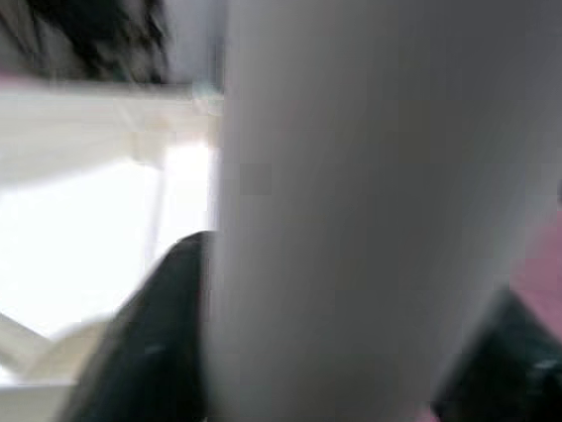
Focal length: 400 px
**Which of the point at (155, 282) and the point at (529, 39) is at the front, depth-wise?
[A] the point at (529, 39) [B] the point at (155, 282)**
[A] the point at (529, 39)

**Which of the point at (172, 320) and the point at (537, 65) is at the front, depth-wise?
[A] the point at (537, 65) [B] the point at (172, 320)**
[A] the point at (537, 65)

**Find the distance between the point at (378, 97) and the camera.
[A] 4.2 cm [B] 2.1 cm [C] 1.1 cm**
[A] 4.2 cm

